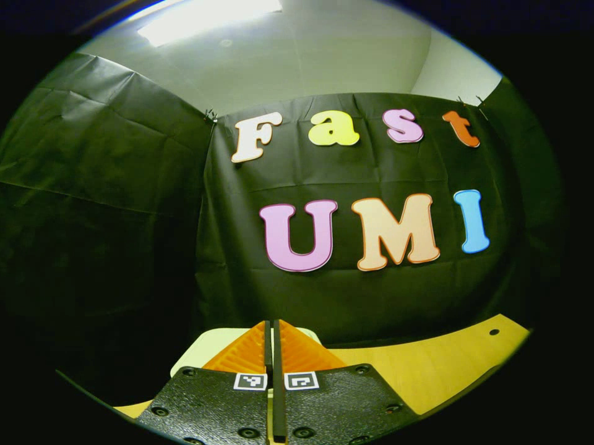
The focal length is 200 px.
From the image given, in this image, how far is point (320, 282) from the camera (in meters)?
0.71

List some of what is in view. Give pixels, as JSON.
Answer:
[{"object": "bin lid", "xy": [198, 349]}]

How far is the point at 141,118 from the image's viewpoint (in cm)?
46.6

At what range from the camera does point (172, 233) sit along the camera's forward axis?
657mm

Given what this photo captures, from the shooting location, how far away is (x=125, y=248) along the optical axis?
437 mm

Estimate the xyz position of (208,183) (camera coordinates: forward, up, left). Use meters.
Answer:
(0.876, 0.220, 0.433)

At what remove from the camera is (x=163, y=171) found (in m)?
0.61

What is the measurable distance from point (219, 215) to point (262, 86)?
1.80 meters

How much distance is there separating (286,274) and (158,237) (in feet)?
1.70

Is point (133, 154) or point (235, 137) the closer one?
point (133, 154)

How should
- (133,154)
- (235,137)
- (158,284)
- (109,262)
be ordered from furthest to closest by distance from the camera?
1. (235,137)
2. (158,284)
3. (133,154)
4. (109,262)

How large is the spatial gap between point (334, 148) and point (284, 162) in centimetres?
22.4

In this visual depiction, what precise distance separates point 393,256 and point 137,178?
0.97m

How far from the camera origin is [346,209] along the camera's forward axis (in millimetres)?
712

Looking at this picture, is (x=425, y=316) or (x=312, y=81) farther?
(x=312, y=81)

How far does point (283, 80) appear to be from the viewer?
151.7 cm

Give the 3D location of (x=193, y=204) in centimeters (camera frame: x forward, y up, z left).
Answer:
(79.6, 9.6, 46.4)

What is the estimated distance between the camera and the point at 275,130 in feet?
2.75
